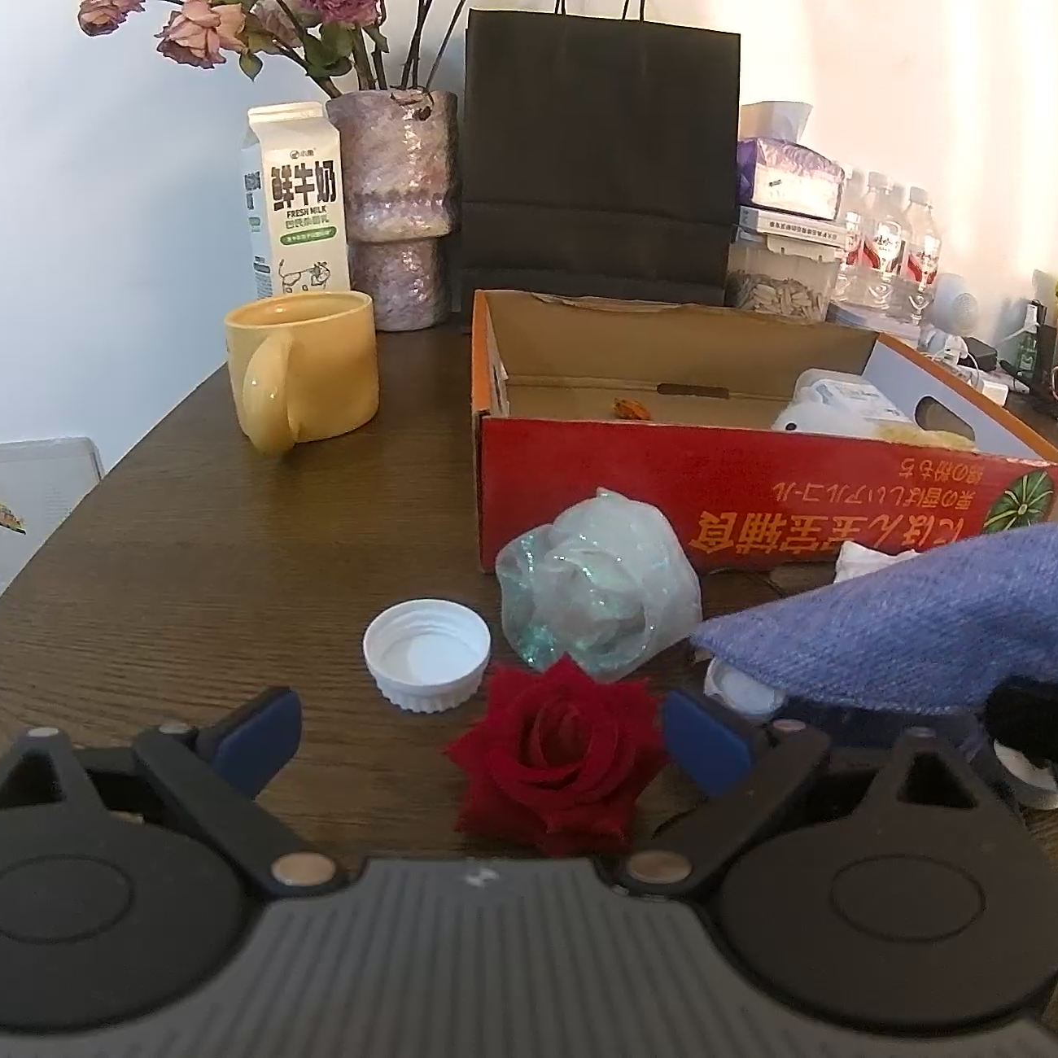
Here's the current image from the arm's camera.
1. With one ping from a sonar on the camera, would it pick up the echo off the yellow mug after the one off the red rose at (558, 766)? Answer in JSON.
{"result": "yes"}
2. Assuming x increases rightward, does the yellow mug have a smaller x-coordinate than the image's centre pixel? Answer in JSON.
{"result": "yes"}
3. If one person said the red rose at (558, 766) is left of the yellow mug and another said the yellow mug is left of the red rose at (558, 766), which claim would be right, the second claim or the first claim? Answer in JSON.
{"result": "the second claim"}
